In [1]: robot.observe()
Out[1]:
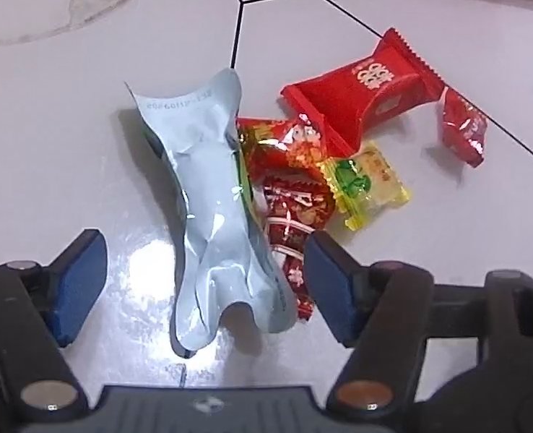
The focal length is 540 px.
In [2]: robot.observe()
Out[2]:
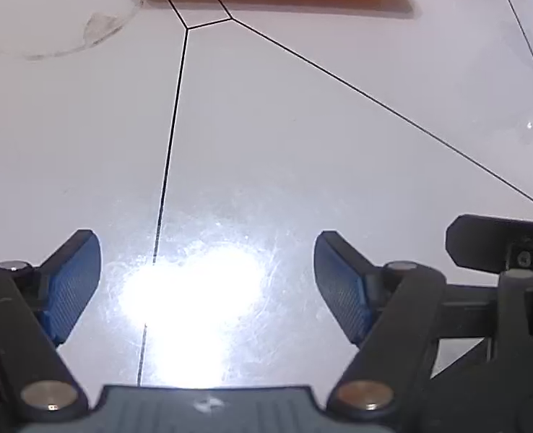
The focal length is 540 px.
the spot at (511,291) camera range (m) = 0.092
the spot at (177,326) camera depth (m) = 0.332
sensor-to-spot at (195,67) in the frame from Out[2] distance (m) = 0.429
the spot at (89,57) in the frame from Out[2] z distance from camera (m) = 0.410
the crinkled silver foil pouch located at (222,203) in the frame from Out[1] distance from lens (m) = 0.200
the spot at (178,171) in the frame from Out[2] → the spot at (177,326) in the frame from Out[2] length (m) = 0.115
